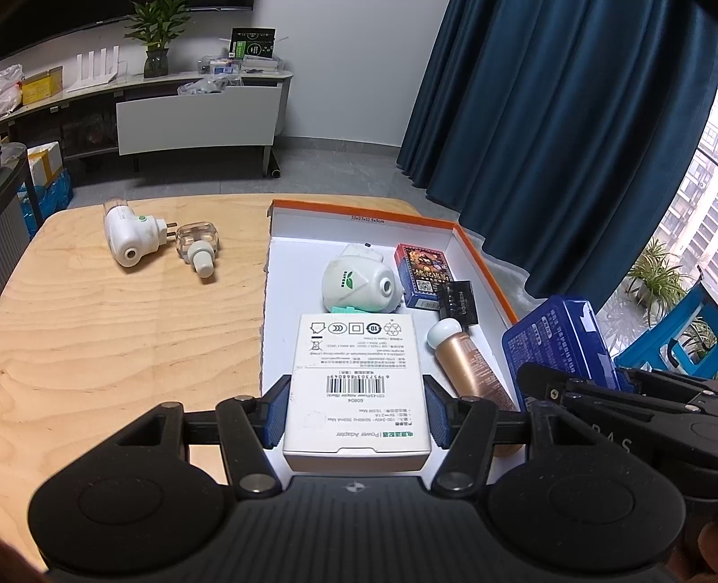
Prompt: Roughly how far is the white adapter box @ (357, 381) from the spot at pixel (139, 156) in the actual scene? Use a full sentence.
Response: A straight line from the white adapter box @ (357, 381) to the spot at pixel (139, 156) would be 1697 millimeters long.

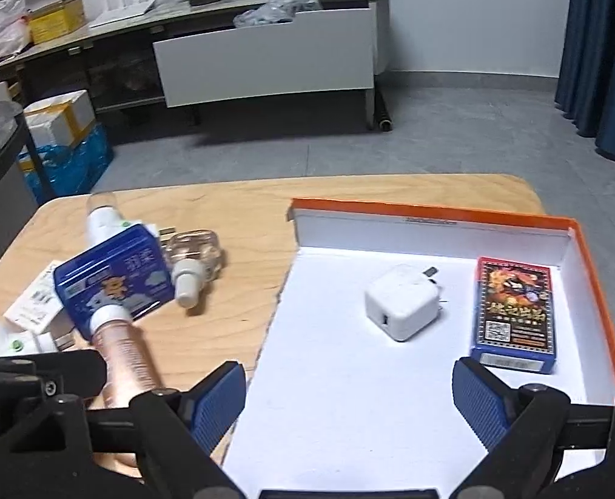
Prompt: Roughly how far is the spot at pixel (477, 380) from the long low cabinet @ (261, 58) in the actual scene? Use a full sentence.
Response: A straight line from the spot at pixel (477, 380) to the long low cabinet @ (261, 58) would be 1206 millimeters long.

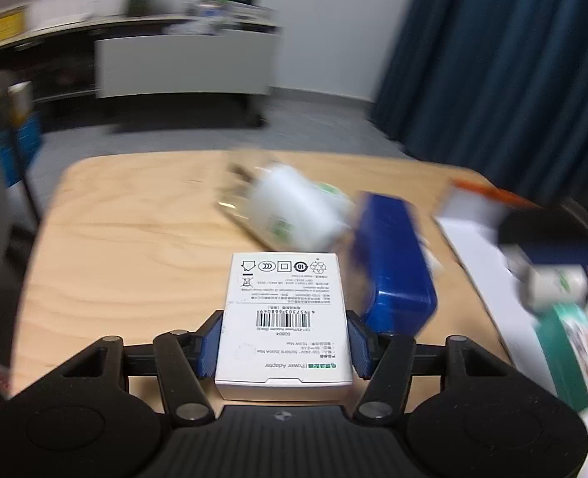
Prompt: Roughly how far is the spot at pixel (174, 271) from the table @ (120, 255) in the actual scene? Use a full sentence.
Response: A straight line from the spot at pixel (174, 271) to the table @ (120, 255) would be 47 millimeters long.

